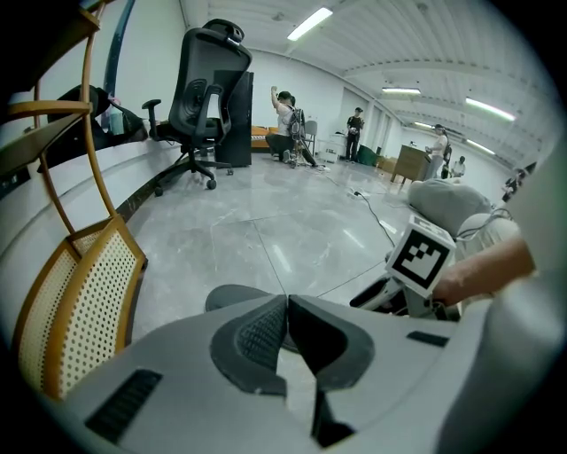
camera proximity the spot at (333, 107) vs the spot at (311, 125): spot at (311, 125)
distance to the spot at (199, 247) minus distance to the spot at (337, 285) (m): 0.061
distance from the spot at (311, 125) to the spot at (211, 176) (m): 2.441
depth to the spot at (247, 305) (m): 0.081
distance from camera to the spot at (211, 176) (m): 0.828
